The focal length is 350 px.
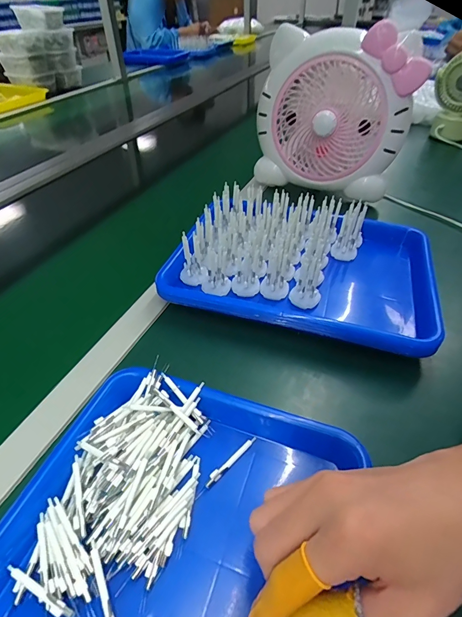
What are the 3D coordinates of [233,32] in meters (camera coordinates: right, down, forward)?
(0.013, -1.223, 1.573)

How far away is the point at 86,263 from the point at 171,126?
132.3cm

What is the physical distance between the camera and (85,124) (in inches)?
51.44

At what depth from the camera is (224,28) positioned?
5.298 feet

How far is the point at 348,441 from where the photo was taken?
0.989ft

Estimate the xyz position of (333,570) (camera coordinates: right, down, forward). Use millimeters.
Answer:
(49, 124, 168)

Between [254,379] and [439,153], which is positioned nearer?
[254,379]

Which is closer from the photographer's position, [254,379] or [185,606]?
[185,606]

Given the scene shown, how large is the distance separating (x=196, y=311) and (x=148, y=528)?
0.23 m

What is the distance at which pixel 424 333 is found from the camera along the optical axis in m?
0.38

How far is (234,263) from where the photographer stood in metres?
0.47

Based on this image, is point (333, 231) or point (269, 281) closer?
point (269, 281)

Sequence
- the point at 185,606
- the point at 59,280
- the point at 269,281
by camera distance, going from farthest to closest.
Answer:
1. the point at 59,280
2. the point at 269,281
3. the point at 185,606

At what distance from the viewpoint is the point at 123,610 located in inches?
9.07

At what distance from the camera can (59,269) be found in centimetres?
75.3

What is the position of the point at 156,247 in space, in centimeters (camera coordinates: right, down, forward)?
(-16.2, -13.2, 77.5)

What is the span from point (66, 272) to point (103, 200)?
1.21 metres

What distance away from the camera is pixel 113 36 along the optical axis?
118.1 cm

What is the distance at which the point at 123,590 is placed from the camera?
9.33 inches

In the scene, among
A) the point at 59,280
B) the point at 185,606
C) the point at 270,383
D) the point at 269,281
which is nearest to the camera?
the point at 185,606

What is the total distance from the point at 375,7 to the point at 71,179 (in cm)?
139.3

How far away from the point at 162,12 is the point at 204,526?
1.96 m

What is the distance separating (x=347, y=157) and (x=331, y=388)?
0.42 metres
